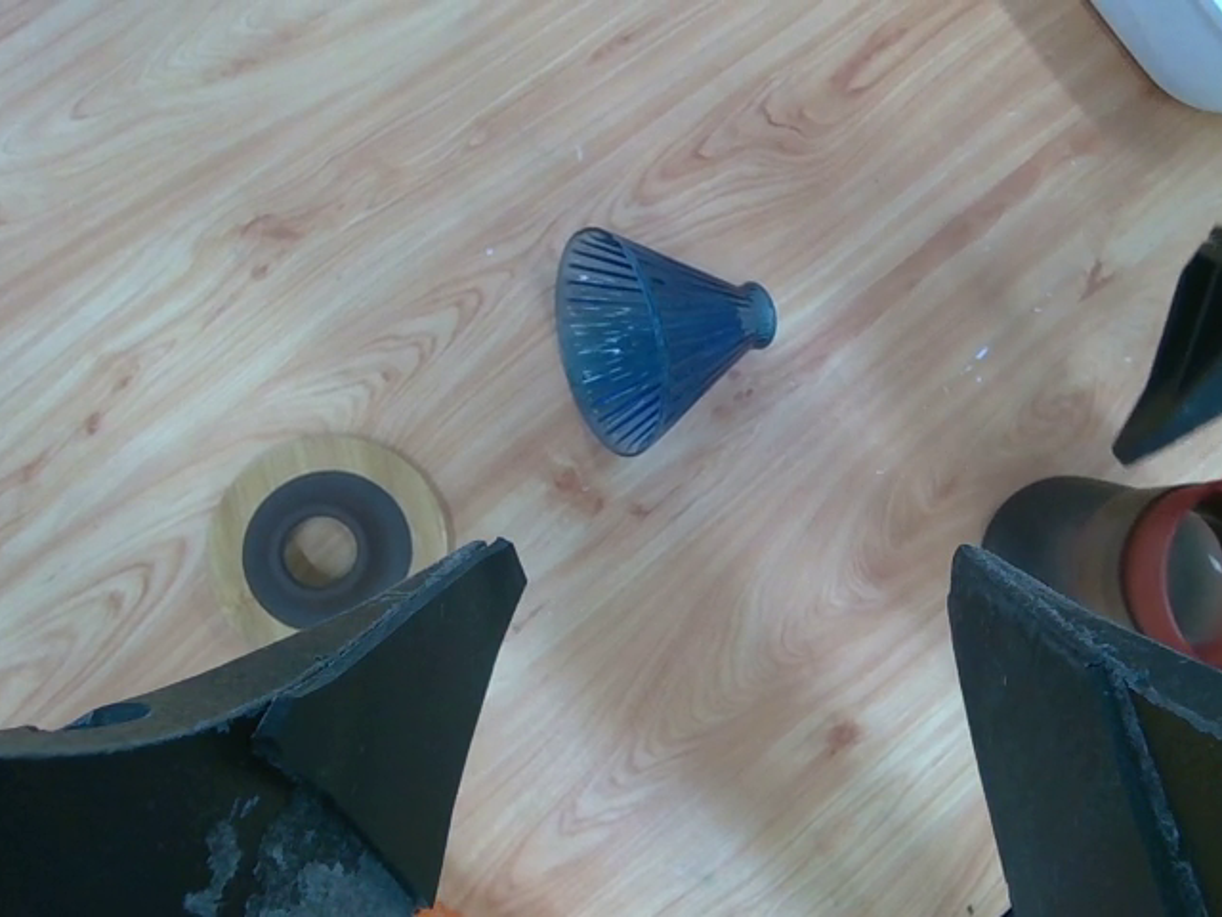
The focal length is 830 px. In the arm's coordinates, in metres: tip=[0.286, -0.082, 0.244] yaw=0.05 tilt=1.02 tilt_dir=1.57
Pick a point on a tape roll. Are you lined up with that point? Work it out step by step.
Tape roll: pixel (337, 478)
Going straight down, the gripper lands at: (677, 567)
Gap right in the image ≈ -0.148 m
Gap up in the image ≈ 0.035 m
Image right, in the arm's axes = (cos(yaw), sin(yaw)) = (cos(0.05), sin(0.05)) = (0.999, 0.050)
Image up, in the arm's axes = (-sin(yaw), cos(yaw)) = (-0.050, 0.999)
Move = gap right × image right + gap up × image up = -0.148 × (0.999, 0.050) + 0.035 × (-0.050, 0.999) = (-0.150, 0.028) m
Target = tip + move = (0.286, -0.082) + (-0.150, 0.028) = (0.136, -0.054) m
Length of the move = √((-0.150)² + 0.028²) = 0.153 m
Lined up (within 0.02 m)? 0.153 ≥ 0.02, so no
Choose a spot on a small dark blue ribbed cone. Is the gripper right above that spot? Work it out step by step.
Small dark blue ribbed cone: pixel (663, 323)
Going straight down, the gripper lands at: (677, 567)
Gap right in the image ≈ -0.010 m
Gap up in the image ≈ 0.090 m
Image right, in the arm's axes = (cos(yaw), sin(yaw)) = (cos(0.05), sin(0.05)) = (0.999, 0.050)
Image up, in the arm's axes = (-sin(yaw), cos(yaw)) = (-0.050, 0.999)
Move = gap right × image right + gap up × image up = -0.010 × (0.999, 0.050) + 0.090 × (-0.050, 0.999) = (-0.014, 0.089) m
Target = tip + move = (0.286, -0.082) + (-0.014, 0.089) = (0.272, 0.007) m
Length of the move = √((-0.014)² + 0.089²) = 0.090 m
Lined up (within 0.02 m)? 0.090 ≥ 0.02, so no
